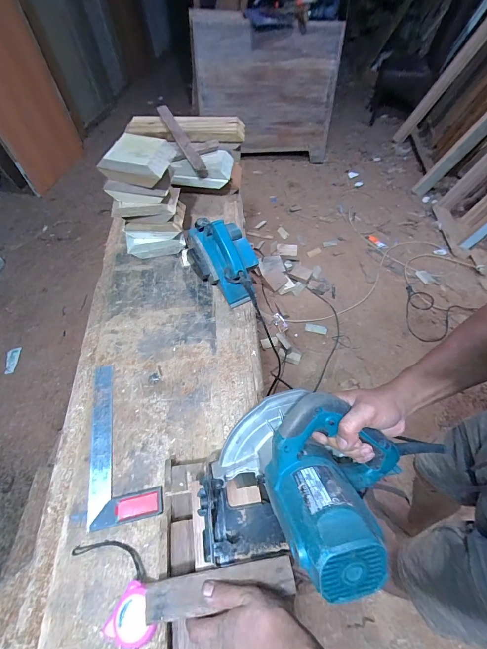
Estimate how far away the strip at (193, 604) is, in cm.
38.0
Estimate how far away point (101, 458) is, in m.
0.560
